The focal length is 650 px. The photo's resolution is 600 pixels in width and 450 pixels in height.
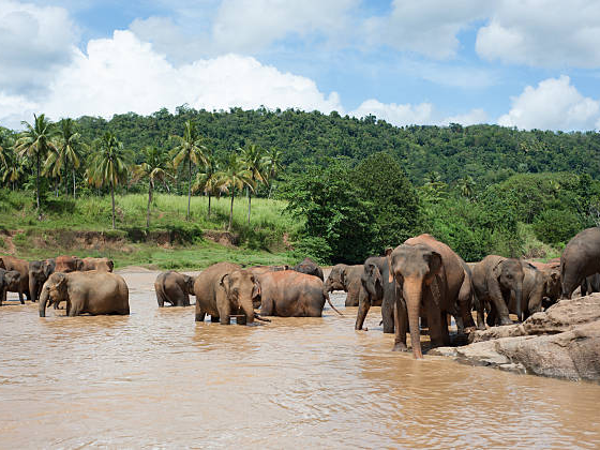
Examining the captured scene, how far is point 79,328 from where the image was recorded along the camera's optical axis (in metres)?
14.4

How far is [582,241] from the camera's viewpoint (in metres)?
13.1

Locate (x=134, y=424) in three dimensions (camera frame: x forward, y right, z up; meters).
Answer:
(6.45, -1.65, -1.99)

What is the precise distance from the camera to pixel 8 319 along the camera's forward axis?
648 inches

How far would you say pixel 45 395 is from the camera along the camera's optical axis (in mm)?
7729

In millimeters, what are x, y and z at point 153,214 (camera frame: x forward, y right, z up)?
(67129, -15184, 1056)

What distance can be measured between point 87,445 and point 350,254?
1660 inches

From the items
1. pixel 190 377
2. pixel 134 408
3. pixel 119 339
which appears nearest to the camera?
pixel 134 408

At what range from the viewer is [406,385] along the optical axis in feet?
27.1

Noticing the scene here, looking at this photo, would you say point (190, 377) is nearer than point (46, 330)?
Yes

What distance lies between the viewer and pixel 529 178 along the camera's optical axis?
79.1m

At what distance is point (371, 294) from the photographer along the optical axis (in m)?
13.8

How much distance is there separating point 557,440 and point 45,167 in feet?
229

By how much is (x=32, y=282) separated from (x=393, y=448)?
19357 mm

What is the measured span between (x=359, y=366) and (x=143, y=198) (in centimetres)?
6278

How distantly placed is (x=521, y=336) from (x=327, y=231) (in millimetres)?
36290

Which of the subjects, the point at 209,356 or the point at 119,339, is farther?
the point at 119,339

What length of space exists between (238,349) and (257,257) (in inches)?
1710

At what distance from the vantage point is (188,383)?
336 inches

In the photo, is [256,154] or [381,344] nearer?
[381,344]

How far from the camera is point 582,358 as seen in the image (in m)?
8.27

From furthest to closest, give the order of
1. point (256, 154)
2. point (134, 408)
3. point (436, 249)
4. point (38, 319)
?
point (256, 154), point (38, 319), point (436, 249), point (134, 408)

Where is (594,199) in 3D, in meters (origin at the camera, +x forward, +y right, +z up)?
(65.32, 29.88, 2.56)
